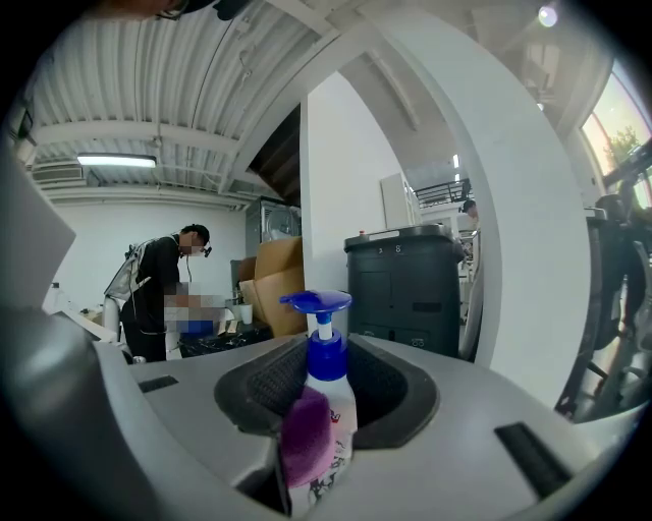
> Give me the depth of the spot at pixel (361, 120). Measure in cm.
About 159.9 cm.
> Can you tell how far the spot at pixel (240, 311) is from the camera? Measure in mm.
About 883 mm.
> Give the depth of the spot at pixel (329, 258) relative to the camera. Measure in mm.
About 965 mm.
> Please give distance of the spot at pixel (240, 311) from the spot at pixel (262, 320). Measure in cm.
About 14.7 cm.
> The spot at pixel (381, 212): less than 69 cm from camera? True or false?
False.
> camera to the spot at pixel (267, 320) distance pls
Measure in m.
About 0.884 m.
